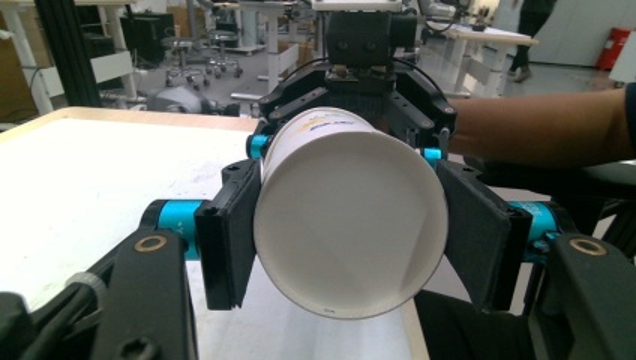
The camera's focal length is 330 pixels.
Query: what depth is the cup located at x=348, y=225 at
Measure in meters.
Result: 0.09
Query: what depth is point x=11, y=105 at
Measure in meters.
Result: 2.07
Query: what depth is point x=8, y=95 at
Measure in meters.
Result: 2.04
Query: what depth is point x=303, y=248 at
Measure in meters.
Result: 0.09
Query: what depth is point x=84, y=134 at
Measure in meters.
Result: 0.48
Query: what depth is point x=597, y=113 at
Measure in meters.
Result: 0.32
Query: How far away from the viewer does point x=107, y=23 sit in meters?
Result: 2.36
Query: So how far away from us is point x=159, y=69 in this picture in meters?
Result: 3.64
